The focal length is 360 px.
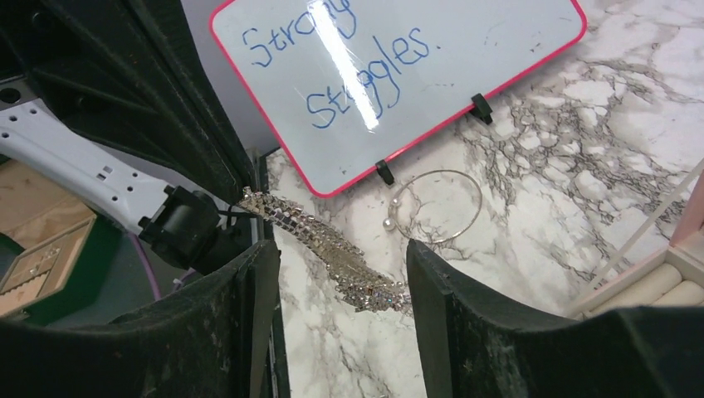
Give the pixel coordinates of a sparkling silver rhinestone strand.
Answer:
[299,224]

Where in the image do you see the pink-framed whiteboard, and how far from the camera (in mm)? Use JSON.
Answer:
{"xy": [398, 75], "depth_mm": 472}

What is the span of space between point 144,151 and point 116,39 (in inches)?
1.76

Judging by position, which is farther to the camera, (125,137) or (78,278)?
(78,278)

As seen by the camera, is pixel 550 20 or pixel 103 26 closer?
pixel 103 26

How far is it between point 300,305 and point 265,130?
1.335ft

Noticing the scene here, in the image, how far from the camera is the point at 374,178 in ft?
1.68

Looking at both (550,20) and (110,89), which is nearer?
(110,89)

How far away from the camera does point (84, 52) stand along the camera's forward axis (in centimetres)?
12.3

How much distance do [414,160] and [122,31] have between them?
1.383 ft

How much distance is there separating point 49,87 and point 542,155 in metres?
0.43

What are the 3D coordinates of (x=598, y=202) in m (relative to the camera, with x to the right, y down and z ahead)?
(0.235, 0.002, 0.343)

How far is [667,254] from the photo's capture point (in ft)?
0.72

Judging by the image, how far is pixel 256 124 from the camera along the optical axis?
0.71 meters

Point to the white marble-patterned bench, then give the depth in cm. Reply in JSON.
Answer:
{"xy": [581, 149], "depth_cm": 38.7}

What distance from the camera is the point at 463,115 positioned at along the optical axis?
47.4 cm

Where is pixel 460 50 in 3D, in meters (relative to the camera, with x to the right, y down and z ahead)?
(0.138, -0.196, 0.465)

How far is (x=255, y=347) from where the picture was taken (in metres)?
0.11

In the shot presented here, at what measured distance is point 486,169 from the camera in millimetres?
430

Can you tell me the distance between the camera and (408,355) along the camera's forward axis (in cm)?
33.7
